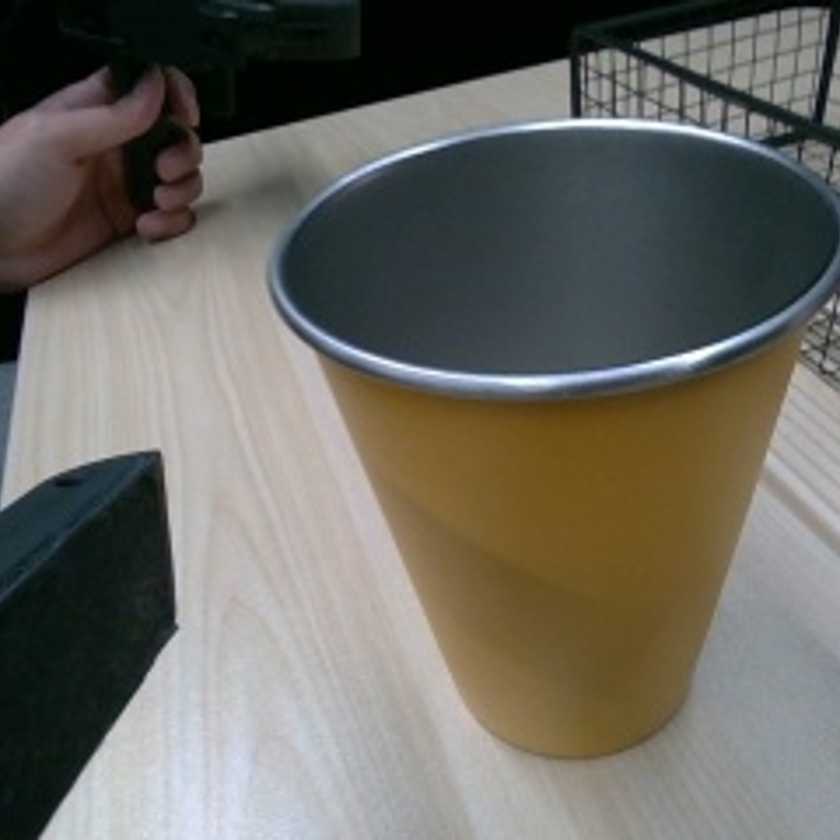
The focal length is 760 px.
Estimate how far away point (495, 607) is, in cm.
12.5
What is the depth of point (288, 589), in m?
0.210
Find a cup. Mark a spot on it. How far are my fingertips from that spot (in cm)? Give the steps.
Where the fingertips would meet: pixel (524, 464), depth ≈ 11.2 cm
Cup: pixel (554, 281), depth ≈ 16.2 cm
Ahead = object depth − fingertip depth = 16.2 − 11.2 = 5.0 cm
Right of the fingertips ≈ 1.0 cm
Down from the fingertips ≈ -3.6 cm
Total distance = √(ahead² + right² + down²) = √(5.0² + 1.0² + (-3.6)²) = 6.2 cm
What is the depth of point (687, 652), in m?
0.148
